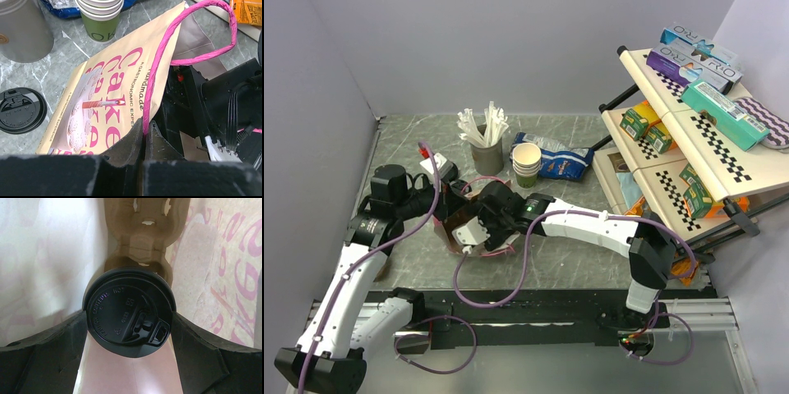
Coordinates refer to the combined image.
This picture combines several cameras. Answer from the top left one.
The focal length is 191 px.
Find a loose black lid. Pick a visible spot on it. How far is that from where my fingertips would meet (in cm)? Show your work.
Where the fingertips would meet: at (147, 124), depth ≈ 14.9 cm
Loose black lid: at (19, 111), depth ≈ 34.7 cm
Forward = object depth - fingertip depth = 34.7 - 14.9 = 19.8 cm
Right of the fingertips ≈ -24.3 cm
Down from the fingertips ≈ 0.0 cm
Straight-line distance = √(forward² + right² + down²) = √(19.8² + (-24.3)² + 0.0²) = 31.3 cm
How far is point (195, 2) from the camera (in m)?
0.552
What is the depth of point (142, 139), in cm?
10.4
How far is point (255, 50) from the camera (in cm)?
55.3
